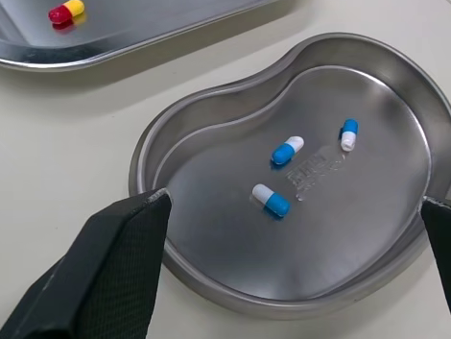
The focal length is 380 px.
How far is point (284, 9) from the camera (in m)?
0.24
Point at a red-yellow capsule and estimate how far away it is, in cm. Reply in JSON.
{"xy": [60, 14], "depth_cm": 19.5}
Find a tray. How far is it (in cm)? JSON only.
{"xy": [348, 233], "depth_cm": 18.1}
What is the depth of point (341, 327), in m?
0.16
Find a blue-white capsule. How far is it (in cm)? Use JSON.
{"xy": [273, 202], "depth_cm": 17.4}
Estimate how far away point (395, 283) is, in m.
0.17
